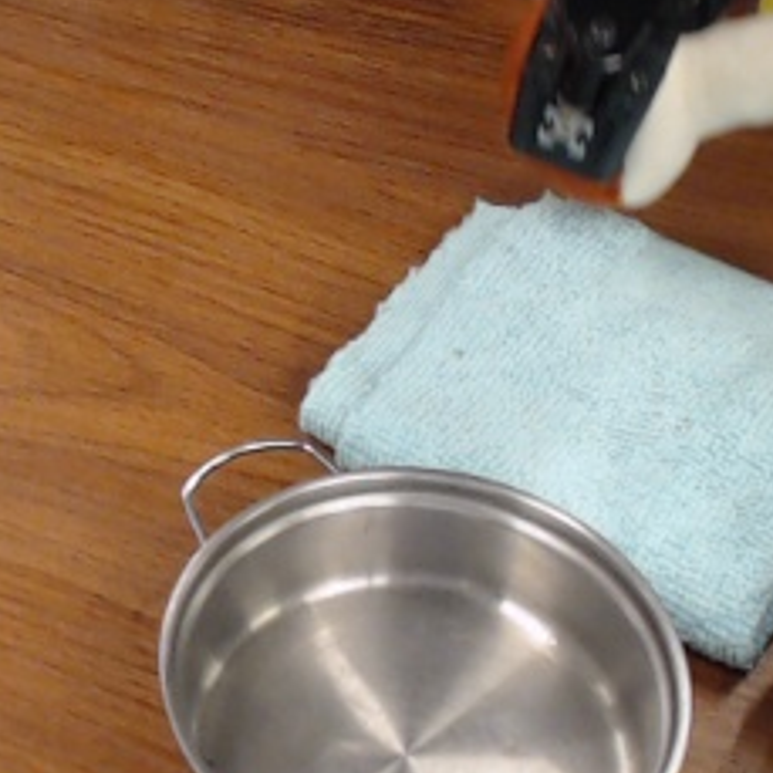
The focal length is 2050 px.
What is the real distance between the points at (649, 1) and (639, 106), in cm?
3.0
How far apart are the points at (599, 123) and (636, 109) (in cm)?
2.0
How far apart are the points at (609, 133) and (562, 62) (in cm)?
2.4
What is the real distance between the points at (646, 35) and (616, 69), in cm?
0.9
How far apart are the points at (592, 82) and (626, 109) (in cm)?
2.7
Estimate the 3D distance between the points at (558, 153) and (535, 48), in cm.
4.0
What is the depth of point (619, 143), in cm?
45.3
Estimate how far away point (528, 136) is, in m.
0.472
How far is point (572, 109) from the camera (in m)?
0.422
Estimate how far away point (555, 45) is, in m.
0.436
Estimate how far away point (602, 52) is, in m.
0.407
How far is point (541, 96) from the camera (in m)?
0.461
